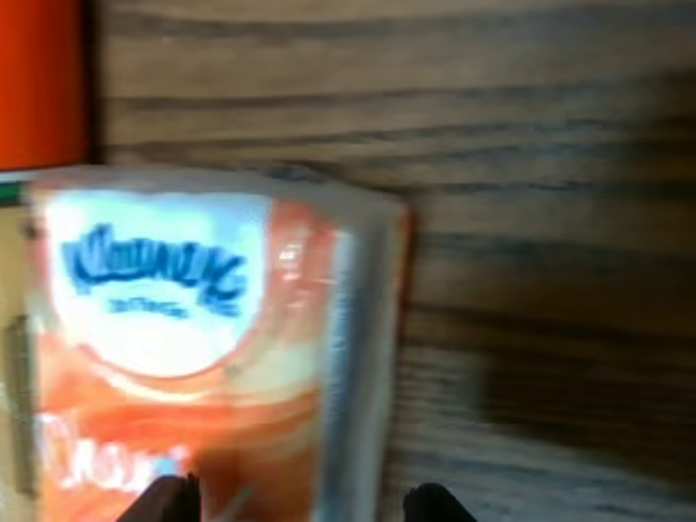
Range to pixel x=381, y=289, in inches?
approximately 3.9 in
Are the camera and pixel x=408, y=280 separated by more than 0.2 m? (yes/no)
no
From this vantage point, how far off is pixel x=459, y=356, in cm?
approximately 11.2 cm
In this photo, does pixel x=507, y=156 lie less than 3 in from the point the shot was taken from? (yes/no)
no
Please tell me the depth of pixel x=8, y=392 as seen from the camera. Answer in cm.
approximately 12.1 cm
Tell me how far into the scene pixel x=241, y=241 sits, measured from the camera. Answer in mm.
approximately 88 mm
